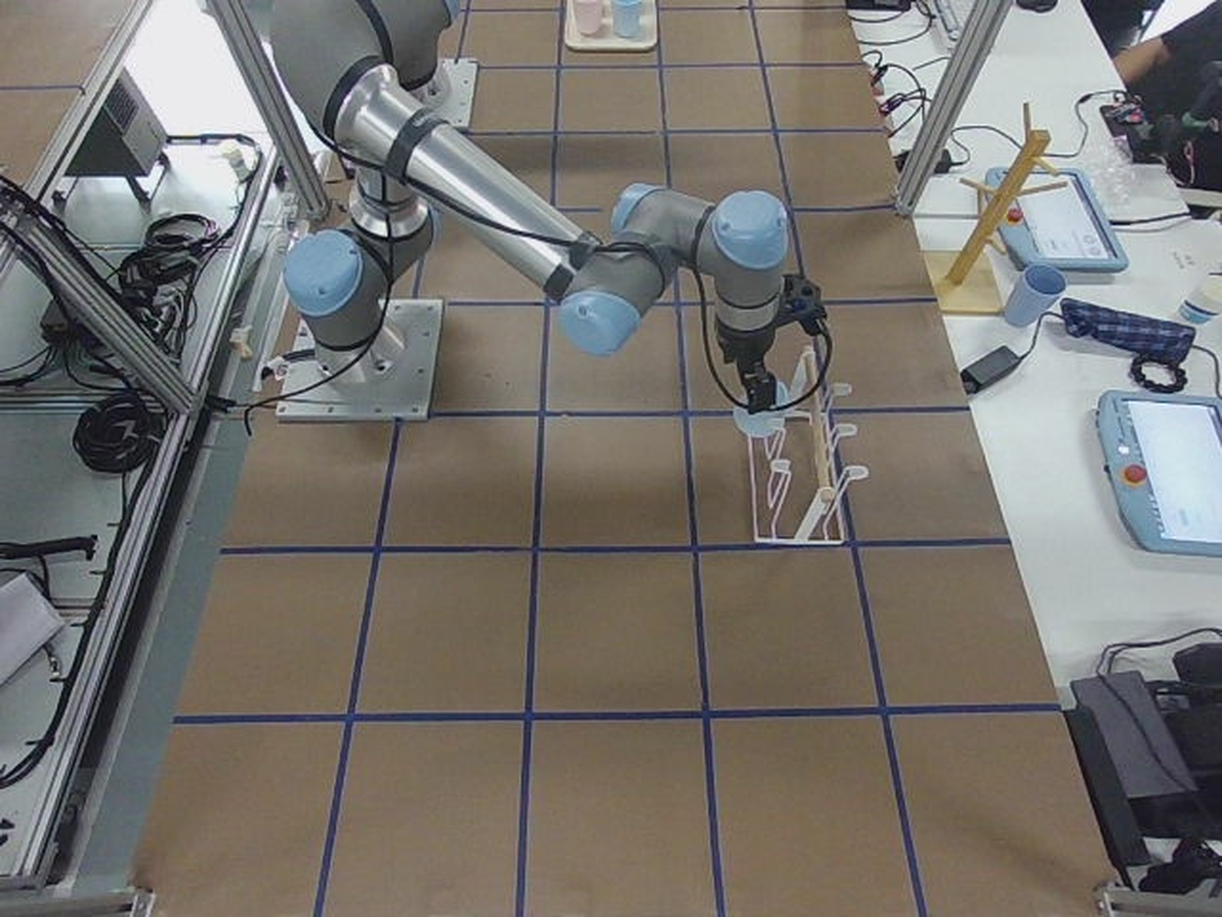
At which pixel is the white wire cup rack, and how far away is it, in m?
(797, 480), 1.107 m
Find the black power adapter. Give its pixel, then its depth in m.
(988, 369), 1.279 m
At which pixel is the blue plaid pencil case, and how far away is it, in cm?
(1093, 323), 131.9 cm
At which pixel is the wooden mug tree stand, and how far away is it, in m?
(970, 279), 1.397 m
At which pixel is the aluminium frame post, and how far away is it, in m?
(978, 33), 1.103 m
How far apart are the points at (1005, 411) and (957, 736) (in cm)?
61.1
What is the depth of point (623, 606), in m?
1.016
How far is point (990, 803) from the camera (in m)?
0.886
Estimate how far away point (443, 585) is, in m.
1.033
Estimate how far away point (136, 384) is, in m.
1.924
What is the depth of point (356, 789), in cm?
89.8
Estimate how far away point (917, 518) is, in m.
1.078
